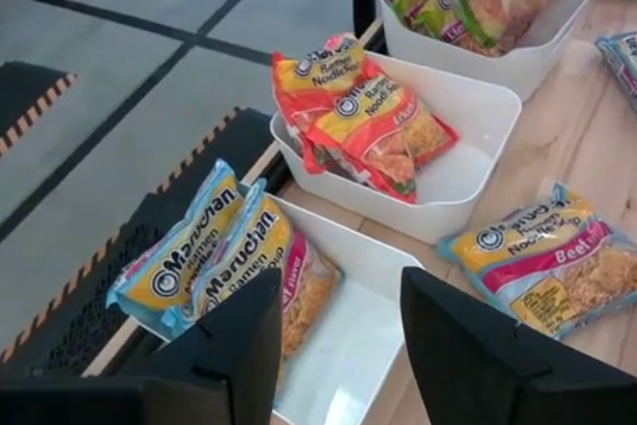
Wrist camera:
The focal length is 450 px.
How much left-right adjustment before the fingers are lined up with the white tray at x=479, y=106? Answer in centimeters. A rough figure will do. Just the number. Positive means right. 16
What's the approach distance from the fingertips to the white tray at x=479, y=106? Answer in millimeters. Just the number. 341
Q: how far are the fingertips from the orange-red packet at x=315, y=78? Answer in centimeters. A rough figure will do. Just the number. 33
